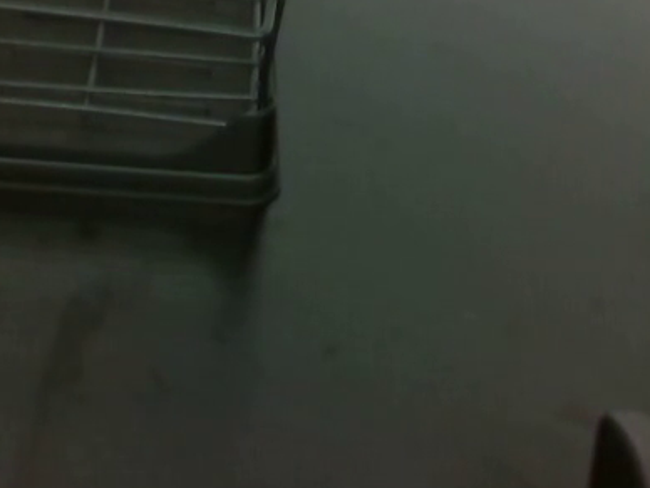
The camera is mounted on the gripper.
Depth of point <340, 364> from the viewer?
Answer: 372 millimeters.
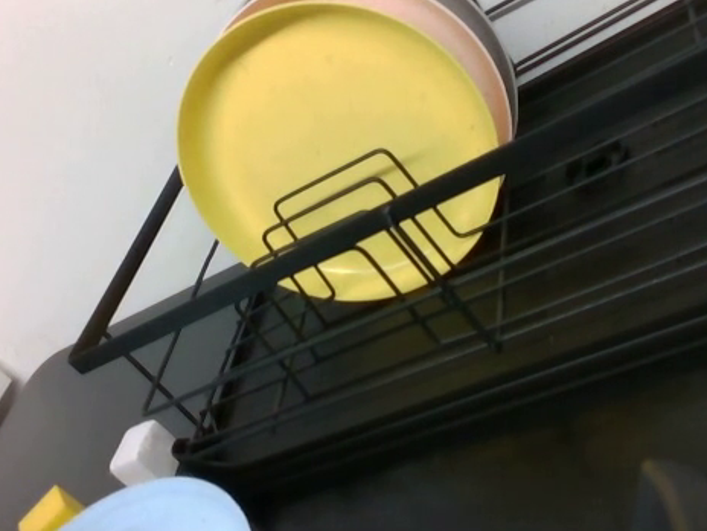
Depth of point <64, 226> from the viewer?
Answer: 864 millimeters.
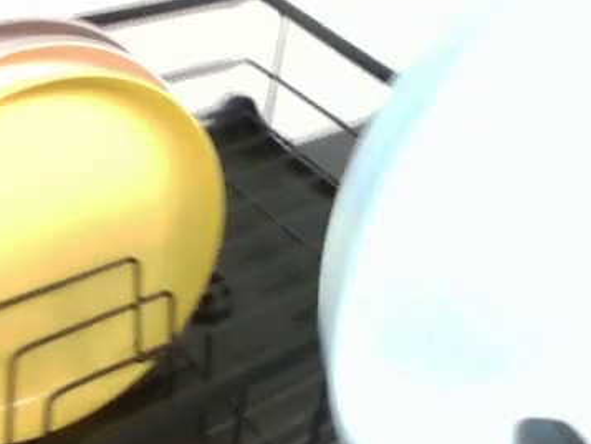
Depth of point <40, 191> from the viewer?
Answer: 481 millimeters.
